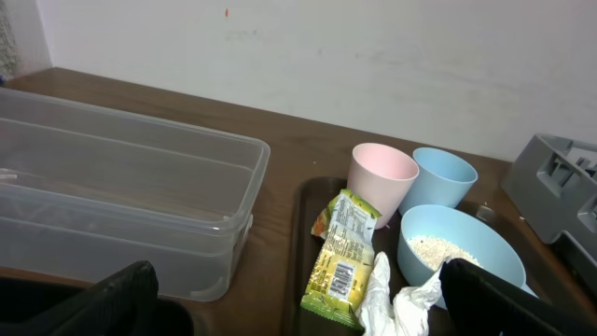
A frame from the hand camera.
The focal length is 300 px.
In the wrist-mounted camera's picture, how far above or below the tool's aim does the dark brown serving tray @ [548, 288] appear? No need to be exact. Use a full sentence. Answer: In the wrist camera image, the vertical offset of the dark brown serving tray from the gripper's pointing line is 192 mm down.
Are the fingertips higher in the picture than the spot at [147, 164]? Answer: No.
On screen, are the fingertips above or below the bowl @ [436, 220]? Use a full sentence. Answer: In the shot, the fingertips are below the bowl @ [436, 220].
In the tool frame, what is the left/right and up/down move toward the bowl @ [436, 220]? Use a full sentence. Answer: The in-plane displacement from the gripper axis to the bowl @ [436, 220] amounts to 155 mm right and 134 mm down.
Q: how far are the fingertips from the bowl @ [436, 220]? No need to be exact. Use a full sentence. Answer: The bowl @ [436, 220] sits 296 mm from the gripper's fingertips.
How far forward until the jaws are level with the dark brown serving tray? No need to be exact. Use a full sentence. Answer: The forward offset of the dark brown serving tray from the gripper's fingertips along the approach axis is 168 mm.
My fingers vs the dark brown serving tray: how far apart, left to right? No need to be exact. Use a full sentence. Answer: Centering the tool tip on the dark brown serving tray calls for a sideways translation of 272 mm right.
